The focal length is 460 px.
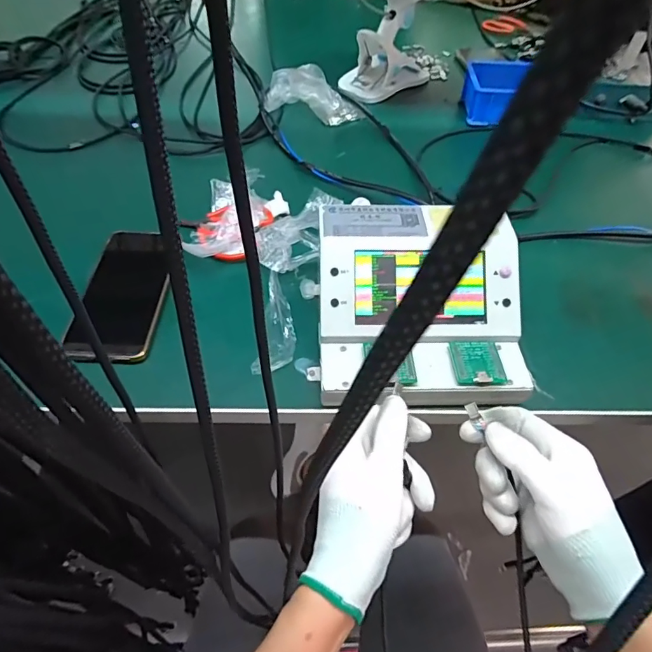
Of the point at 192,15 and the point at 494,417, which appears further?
the point at 192,15

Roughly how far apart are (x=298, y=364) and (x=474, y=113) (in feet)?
1.583

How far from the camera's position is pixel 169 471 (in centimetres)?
51.4

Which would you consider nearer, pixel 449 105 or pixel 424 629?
pixel 424 629

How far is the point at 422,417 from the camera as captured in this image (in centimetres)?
36.6

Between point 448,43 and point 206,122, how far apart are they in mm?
590

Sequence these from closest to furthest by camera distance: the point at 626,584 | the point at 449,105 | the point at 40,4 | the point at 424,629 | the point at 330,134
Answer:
the point at 626,584, the point at 424,629, the point at 330,134, the point at 449,105, the point at 40,4

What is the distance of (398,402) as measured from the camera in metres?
0.335

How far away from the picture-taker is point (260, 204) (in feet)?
1.681

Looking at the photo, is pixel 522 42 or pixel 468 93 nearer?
pixel 468 93

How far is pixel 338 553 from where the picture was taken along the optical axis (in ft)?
0.949

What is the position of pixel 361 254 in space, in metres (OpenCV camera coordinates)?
(0.030, -0.060, 0.389)

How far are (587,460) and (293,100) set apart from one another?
0.593m

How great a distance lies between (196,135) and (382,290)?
1.289 feet

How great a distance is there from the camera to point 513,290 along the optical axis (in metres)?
0.389

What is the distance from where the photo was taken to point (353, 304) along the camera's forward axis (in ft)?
1.264

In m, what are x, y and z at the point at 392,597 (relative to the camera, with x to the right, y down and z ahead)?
(0.070, 0.287, 0.488)

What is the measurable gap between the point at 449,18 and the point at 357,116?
45.5 cm

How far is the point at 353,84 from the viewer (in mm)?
712

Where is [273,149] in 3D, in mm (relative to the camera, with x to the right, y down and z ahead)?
(-70, -236, 614)

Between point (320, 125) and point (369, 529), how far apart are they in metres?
0.549

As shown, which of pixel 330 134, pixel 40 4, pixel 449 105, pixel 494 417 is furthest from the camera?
pixel 40 4

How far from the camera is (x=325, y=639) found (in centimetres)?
26.6
